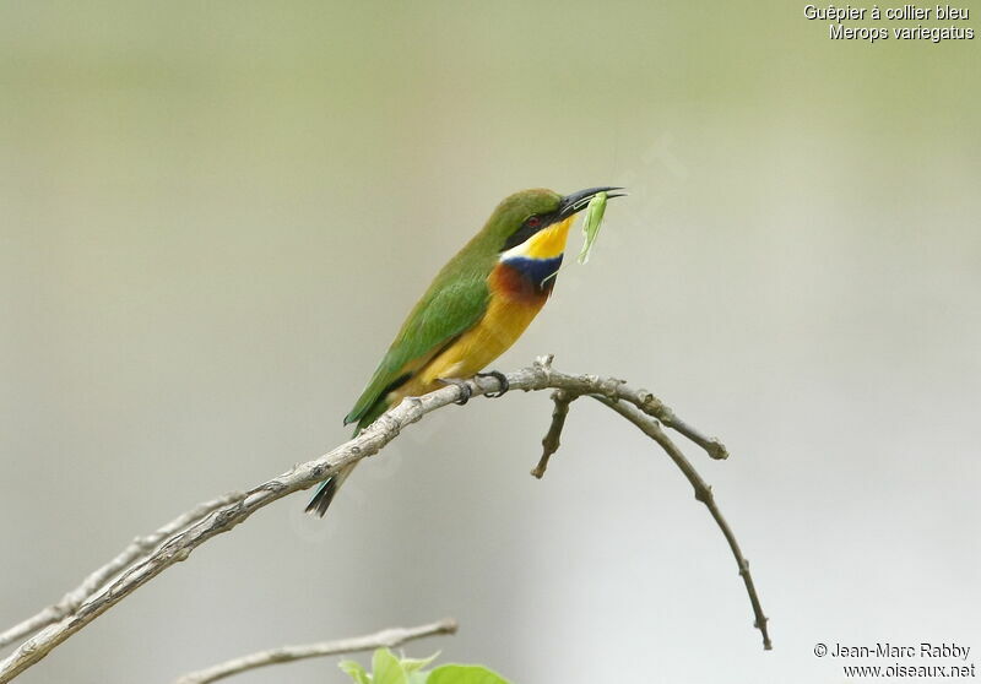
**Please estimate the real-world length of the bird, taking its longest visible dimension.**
7.1 in.

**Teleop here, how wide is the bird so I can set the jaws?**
1.7 in.

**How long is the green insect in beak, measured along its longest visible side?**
1.0 in.

